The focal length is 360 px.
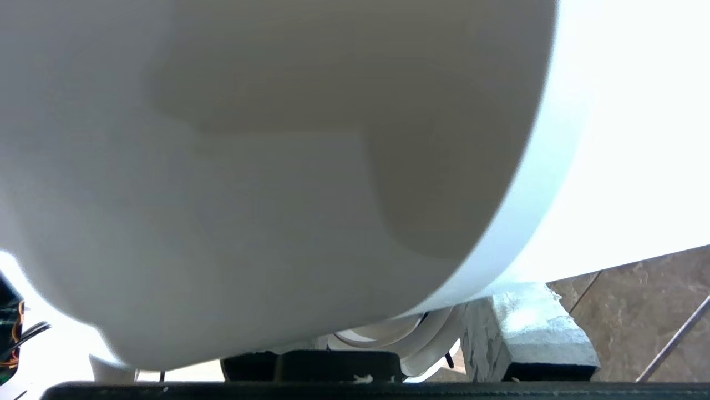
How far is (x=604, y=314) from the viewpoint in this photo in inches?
13.62

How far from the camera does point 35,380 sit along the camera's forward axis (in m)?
0.482

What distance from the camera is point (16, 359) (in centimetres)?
46.2

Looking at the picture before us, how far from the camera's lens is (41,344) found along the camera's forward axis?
0.474 m

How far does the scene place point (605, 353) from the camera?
335mm
